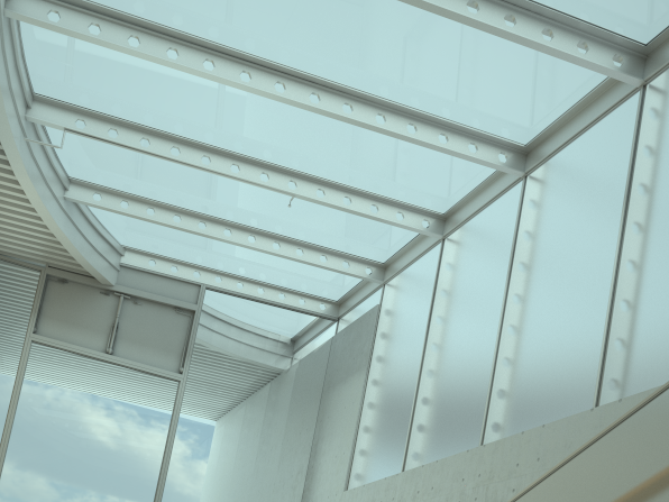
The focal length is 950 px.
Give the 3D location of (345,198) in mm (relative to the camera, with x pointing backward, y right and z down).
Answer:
(-10760, 115, -522)

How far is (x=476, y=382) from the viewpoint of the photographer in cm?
874

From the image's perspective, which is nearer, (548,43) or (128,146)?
(548,43)

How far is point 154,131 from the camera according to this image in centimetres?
999

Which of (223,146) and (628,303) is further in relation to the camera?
(223,146)

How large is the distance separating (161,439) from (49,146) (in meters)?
4.31

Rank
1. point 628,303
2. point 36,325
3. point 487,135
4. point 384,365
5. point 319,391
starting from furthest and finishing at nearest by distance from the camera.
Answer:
point 319,391 > point 36,325 > point 384,365 > point 487,135 > point 628,303

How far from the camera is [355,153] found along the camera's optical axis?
982cm

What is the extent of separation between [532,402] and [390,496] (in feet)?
8.81

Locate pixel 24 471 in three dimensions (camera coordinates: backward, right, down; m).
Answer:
(-11.68, -3.87, 2.64)

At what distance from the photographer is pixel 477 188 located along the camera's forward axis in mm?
10086

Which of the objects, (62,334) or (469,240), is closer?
(469,240)

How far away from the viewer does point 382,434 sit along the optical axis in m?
10.7

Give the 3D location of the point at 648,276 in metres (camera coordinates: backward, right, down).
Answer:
(-6.71, 2.14, 0.17)

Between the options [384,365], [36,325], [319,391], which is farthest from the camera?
[319,391]

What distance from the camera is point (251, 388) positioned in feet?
42.8

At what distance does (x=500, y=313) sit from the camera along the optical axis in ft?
28.8

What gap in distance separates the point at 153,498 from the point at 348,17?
22.2 ft

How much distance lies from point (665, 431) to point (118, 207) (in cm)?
898

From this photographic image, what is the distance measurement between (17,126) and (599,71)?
5133 mm

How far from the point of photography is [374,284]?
12.6m

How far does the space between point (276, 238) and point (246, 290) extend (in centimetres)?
171

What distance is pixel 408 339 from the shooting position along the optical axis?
35.6ft
